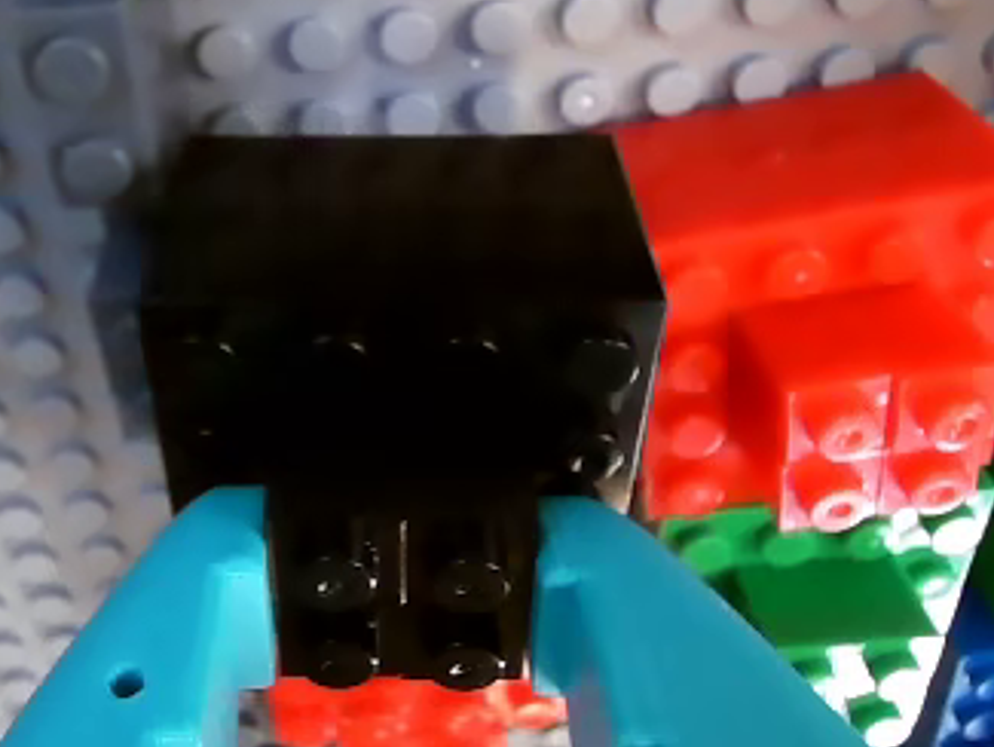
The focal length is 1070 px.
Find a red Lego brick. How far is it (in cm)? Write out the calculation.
Location: (815, 197)
Endpoints: (828, 92), (857, 520)
Apparent size = √((857 - 828)² + (520 - 92)²) = 429 px
Actual size ≈ 3.5 cm
Depth = focal length · actual size / apparent size = 1070 · 3.5 / 429 = 8.7 cm
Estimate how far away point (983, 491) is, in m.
0.094
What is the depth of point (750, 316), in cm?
8.1
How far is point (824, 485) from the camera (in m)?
0.078
